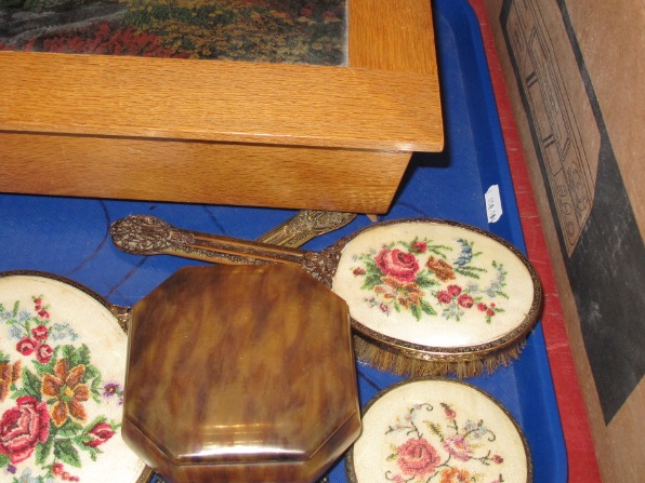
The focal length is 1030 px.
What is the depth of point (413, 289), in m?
0.527
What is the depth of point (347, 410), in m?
0.446
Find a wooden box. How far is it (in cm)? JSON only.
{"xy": [173, 90], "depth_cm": 51.7}
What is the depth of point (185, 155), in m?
0.534
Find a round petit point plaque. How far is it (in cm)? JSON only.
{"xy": [29, 403], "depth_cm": 49.5}
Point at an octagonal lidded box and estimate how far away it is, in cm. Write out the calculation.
Pixel: (241, 380)
Endpoints: (127, 385), (354, 374)
Apparent span = √((354 − 127)² + (385 − 374)²) = 227 px
Real span ≈ 10.0 cm
Depth = focal length × real span ÷ apparent span = 1030 × 10.0 ÷ 227 = 45.4 cm
